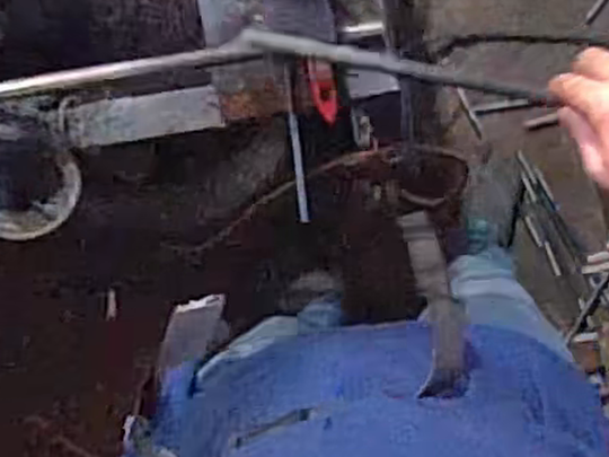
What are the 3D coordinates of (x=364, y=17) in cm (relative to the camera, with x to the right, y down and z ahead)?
(4.9, -17.0, 64.2)

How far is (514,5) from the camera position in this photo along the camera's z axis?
51.87 inches

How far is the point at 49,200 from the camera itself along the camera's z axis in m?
0.773

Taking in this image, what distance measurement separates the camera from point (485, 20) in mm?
1327

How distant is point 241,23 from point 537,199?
2.563 feet

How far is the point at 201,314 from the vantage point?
2.084 feet

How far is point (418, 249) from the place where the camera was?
1.927 feet

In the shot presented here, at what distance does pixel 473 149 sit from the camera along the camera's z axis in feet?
4.387

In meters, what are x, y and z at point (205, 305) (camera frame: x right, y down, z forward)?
(-0.070, 0.056, 0.640)

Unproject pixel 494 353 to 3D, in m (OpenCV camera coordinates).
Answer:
(0.122, 0.080, 0.514)

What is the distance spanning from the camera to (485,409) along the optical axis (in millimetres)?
428

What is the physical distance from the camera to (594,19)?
4.252 ft

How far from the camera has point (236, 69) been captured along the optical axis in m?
0.714
